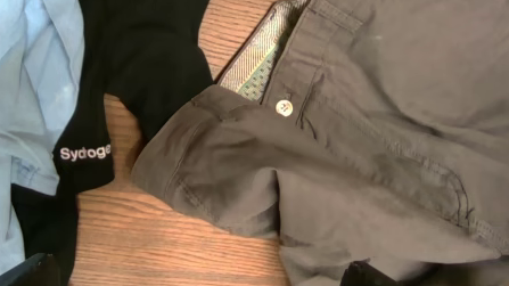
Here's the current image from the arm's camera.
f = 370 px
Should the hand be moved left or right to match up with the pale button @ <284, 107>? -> Right
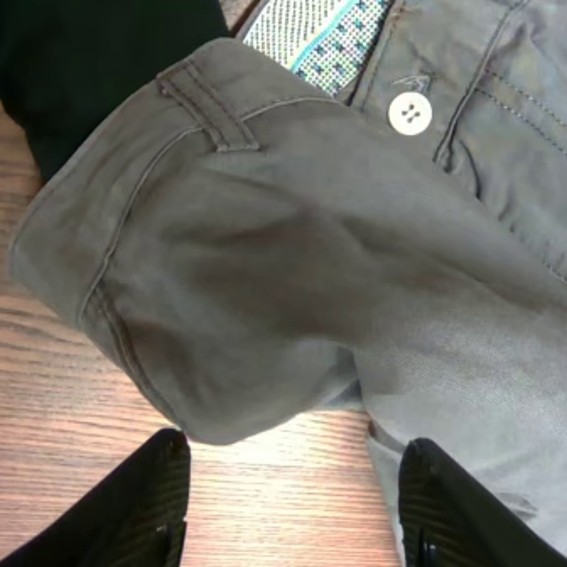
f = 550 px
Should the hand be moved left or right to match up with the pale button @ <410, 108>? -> Right
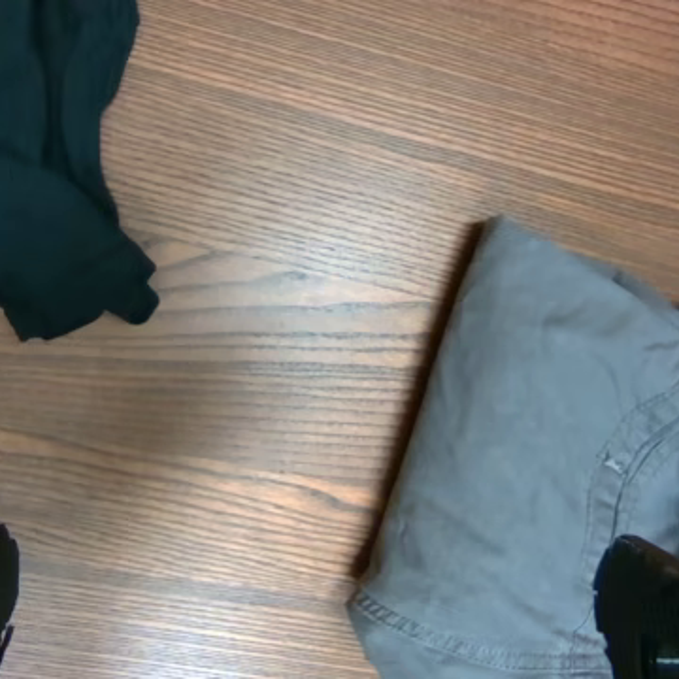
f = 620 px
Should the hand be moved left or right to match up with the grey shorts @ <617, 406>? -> Right
